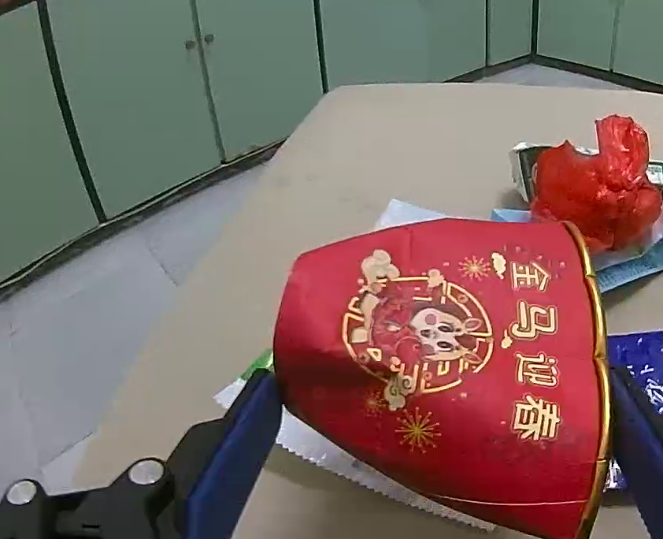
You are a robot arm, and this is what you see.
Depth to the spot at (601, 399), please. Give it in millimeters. 89 mm.
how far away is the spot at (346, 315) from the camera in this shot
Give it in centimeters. 11.1 cm.
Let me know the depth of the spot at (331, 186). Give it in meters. 0.365 m.
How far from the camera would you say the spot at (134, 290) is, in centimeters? 116.7 cm.
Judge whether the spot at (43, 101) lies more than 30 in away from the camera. Yes.
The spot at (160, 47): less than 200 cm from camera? Yes.
